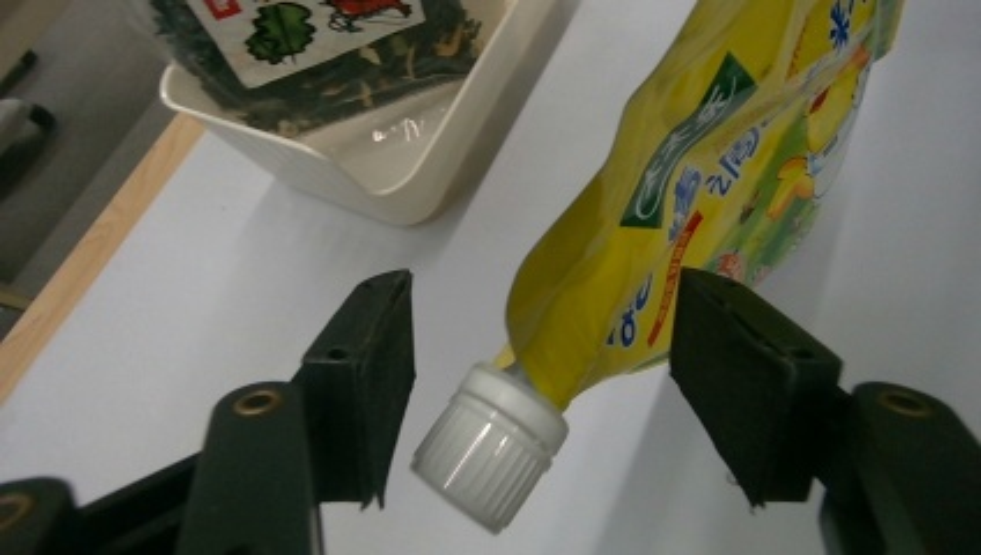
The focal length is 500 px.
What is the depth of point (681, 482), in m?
0.221
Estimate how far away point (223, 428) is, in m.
0.062
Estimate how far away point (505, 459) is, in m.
0.080
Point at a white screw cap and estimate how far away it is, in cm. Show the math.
Location: (491, 445)
Opposite edges: (450, 500), (532, 388)
Size in the image = √((532 - 450)² + (500 - 388)²) = 139 px
Real size ≈ 2.2 cm
Depth = focal length × real size / size in the image = 500 × 2.2 / 139 = 7.9 cm
